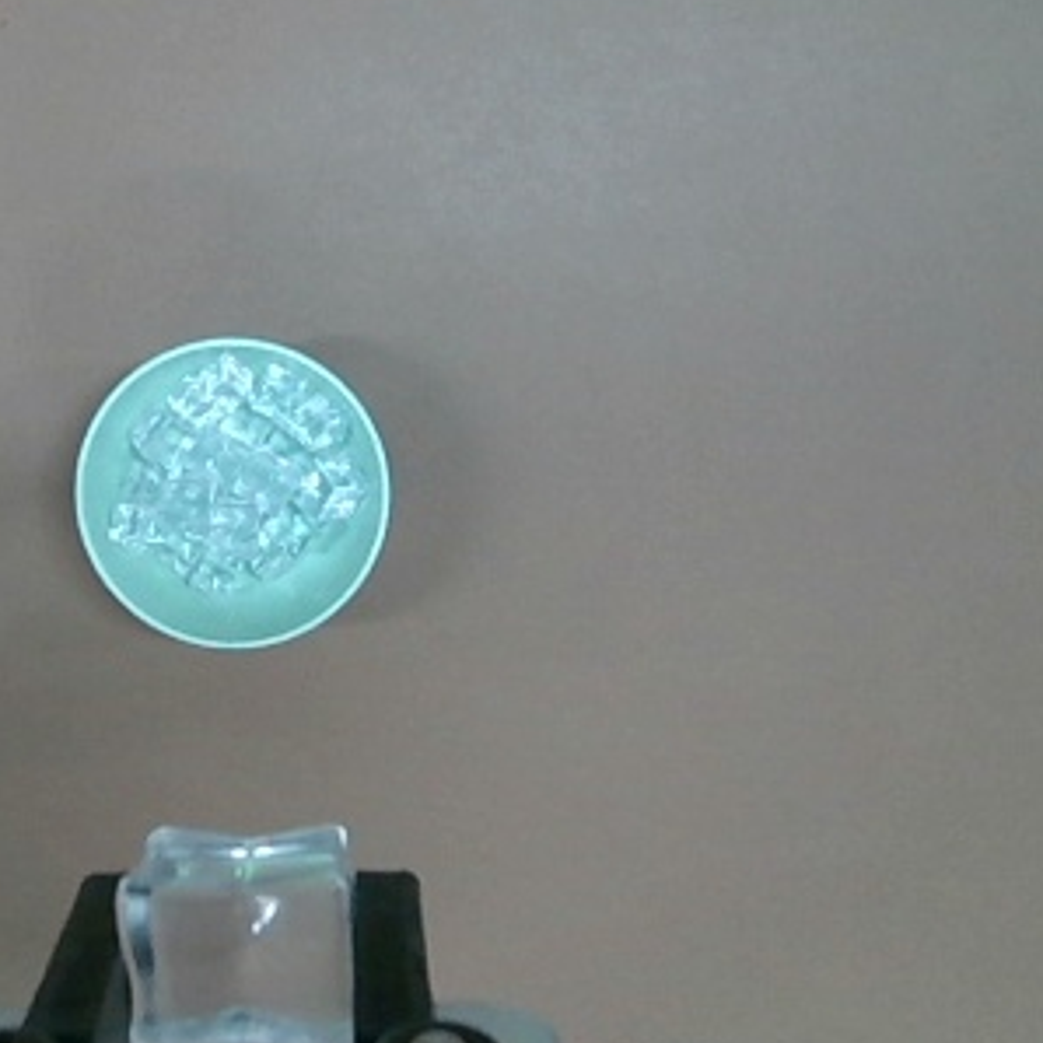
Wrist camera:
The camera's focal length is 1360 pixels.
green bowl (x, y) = (232, 498)
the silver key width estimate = silver key not visible
